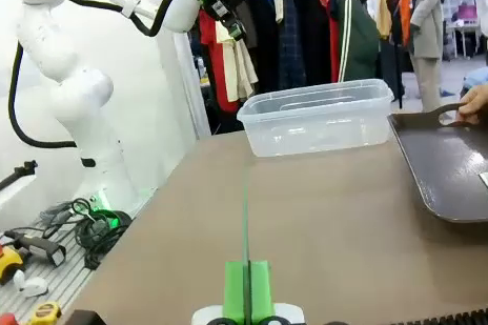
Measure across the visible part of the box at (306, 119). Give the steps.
True size ≈ 30.5 cm
Opposite edges: (244, 127), (391, 110)
Size in the image = √((391 − 244)² + (127 − 110)²) = 148 px
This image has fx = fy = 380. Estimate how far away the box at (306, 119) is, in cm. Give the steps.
Distance = focal length × true size / size in the image = 380 × 30.5 / 148 = 78.3 cm
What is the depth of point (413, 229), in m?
0.465
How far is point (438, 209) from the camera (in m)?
0.394
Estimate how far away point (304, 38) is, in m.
1.821
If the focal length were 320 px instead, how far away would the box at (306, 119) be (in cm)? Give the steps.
Distance = focal length × true size / size in the image = 320 × 30.5 / 148 = 65.9 cm
